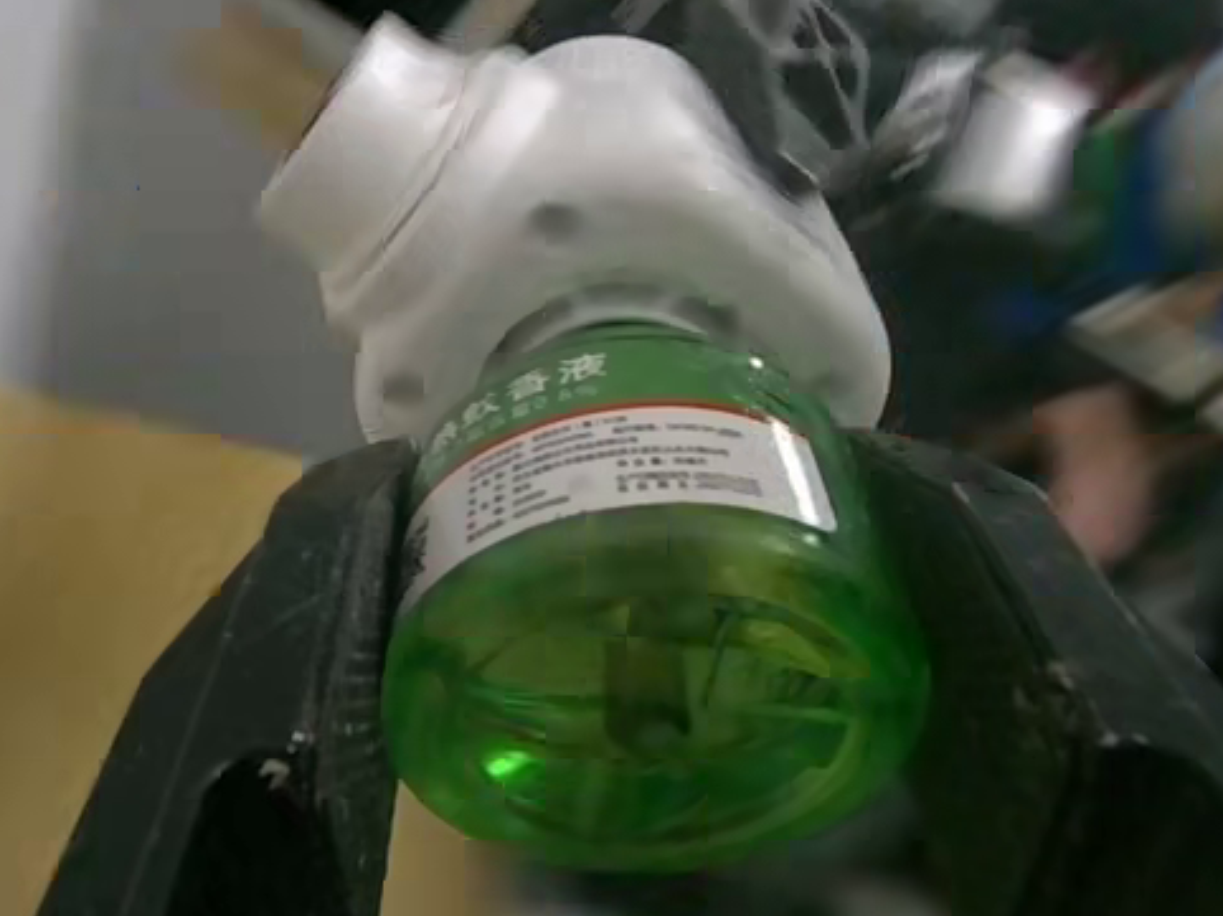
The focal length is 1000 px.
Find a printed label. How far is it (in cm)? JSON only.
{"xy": [633, 455], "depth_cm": 7.2}
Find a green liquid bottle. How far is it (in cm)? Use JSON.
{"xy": [660, 671], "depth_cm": 7.4}
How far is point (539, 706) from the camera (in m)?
0.076
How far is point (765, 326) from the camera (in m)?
0.112
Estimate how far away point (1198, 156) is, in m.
0.268
